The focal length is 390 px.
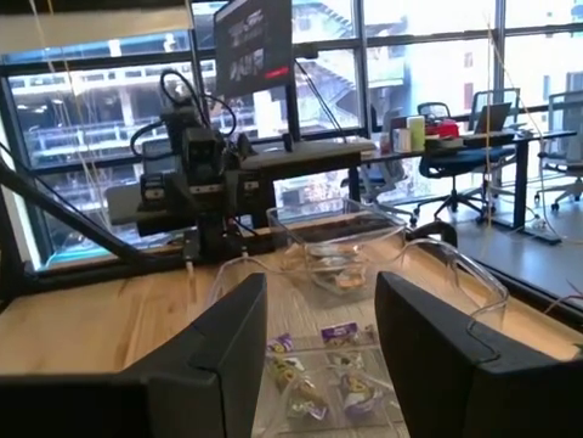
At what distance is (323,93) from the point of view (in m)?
3.580

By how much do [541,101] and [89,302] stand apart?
457.2 centimetres

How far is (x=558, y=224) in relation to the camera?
325.1 cm

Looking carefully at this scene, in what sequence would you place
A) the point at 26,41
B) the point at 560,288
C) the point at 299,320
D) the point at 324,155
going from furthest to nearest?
the point at 26,41 > the point at 560,288 > the point at 324,155 > the point at 299,320

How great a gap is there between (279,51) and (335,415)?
1.010 meters

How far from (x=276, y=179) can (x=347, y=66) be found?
111.91 inches

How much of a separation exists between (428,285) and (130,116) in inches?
135.05

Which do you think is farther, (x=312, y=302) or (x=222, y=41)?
(x=222, y=41)

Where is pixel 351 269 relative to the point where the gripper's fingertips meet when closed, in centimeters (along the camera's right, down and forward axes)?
(7.7, 5.3, 45.7)

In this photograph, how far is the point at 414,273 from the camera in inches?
24.61

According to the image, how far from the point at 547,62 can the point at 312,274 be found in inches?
175.17

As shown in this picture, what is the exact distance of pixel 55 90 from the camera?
129.07 inches

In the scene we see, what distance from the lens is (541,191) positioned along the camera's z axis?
3587 millimetres

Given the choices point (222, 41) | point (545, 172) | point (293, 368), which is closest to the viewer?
point (293, 368)

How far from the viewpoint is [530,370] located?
0.158 feet

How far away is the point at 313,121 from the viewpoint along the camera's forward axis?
357.8 centimetres

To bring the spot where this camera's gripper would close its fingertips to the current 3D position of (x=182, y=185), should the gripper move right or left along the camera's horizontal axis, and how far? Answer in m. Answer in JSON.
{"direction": "left", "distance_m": 0.166}

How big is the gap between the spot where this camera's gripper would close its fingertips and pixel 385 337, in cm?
2.2

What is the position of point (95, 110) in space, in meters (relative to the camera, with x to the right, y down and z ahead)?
(-1.702, -0.943, 3.368)

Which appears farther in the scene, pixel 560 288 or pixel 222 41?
pixel 560 288

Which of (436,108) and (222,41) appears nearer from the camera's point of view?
(222,41)

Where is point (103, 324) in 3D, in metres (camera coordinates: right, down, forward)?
(-0.270, 0.151, 0.559)

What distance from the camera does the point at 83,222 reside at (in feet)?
2.250

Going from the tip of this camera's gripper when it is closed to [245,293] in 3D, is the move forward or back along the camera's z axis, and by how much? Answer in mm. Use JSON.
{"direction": "back", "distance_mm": 20}

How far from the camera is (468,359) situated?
0.061 m

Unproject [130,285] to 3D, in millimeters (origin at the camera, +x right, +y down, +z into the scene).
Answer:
(-287, 118, 694)

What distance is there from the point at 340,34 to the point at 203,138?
132.57 inches
